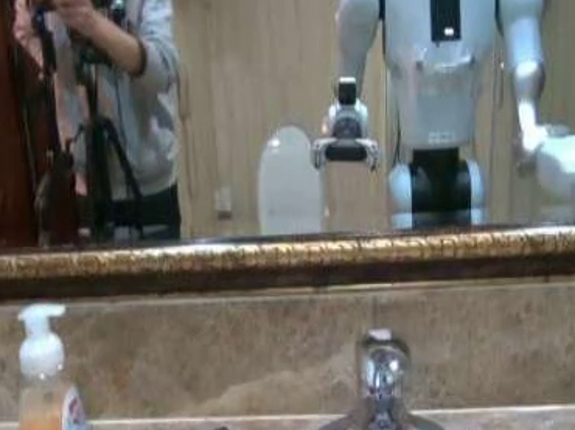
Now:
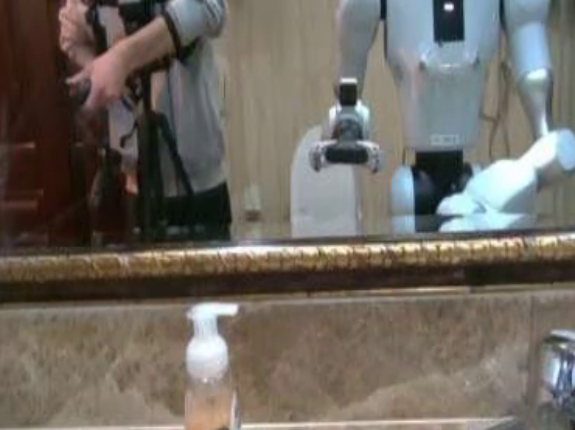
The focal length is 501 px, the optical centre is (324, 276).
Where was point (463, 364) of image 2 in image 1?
[310, 359]
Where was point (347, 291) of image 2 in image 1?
[196, 290]
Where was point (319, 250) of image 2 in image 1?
[166, 252]
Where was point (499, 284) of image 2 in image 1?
[340, 283]
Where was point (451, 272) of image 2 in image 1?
[292, 272]
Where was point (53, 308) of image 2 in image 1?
out of view
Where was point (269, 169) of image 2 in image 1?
[239, 170]
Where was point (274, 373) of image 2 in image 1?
[132, 369]
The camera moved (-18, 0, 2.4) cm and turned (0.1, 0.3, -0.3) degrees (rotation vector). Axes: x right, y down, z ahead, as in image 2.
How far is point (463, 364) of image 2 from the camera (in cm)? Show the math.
Same point in image 1: (310, 359)
Lens distortion: small, but non-square pixels can throw off triangulation
Depth ~ 57.3 cm
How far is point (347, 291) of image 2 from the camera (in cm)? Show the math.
Same point in image 1: (196, 290)
Lens distortion: small
Corrected for the turn = (196, 290) rotated by (-0.1, -0.3, 0.3) degrees = (193, 290)
Shift in x = 193 - 347 = -154 px
Pixels from centre = 193 - 324 = -131 px
Depth = (focal length * move right - pixels from centre * move ahead) / shift = (501 * (-18) - (-131) * 2.4) / (-154) = (-9018 - (-314.4)) / (-154) = -8703.6 / (-154) = 56.5 cm
